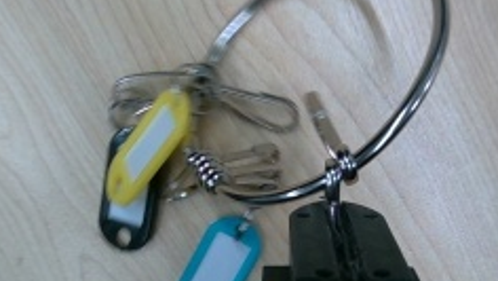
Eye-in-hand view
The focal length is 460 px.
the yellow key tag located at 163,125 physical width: 13 millimeters
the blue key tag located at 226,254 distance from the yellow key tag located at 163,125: 49 millimeters
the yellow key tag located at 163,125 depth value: 144 millimeters
